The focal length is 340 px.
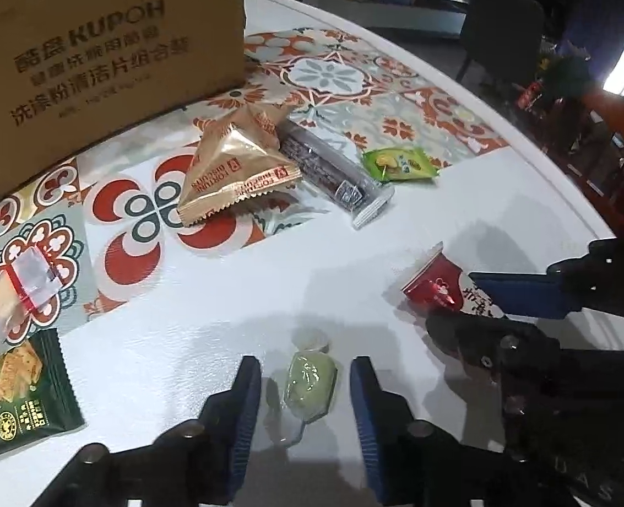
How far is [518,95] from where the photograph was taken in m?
0.491

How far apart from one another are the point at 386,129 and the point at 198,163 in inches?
5.92

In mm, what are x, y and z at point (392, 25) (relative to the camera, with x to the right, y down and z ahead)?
(593, -1695, 2037)

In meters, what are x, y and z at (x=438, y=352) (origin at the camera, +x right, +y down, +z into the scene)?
(0.061, 0.047, 0.151)

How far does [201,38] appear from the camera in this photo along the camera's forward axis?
204 millimetres

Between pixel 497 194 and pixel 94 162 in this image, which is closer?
pixel 94 162

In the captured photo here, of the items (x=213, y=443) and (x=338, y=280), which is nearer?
(x=213, y=443)

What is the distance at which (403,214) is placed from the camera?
0.199 m

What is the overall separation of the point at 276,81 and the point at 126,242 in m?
0.198

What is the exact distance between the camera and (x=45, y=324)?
13.5 centimetres

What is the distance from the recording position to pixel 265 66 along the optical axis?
29.7 cm

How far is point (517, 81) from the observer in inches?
42.94

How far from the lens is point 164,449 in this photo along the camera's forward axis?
0.065 metres

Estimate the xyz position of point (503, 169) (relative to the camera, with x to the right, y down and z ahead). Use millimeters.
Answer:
(158, -72, 243)

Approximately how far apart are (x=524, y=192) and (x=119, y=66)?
0.316 m

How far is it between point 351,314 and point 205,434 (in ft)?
0.320

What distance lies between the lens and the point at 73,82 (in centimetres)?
16.3

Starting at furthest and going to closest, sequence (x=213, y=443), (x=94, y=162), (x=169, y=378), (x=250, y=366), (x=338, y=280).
(x=94, y=162), (x=338, y=280), (x=169, y=378), (x=250, y=366), (x=213, y=443)

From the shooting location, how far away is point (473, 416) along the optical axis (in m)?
0.134

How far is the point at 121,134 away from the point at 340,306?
0.209 meters

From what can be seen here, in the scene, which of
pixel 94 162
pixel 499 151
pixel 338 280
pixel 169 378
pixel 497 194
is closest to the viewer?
pixel 169 378

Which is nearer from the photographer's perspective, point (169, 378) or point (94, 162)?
point (169, 378)

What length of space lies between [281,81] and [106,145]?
0.525 ft
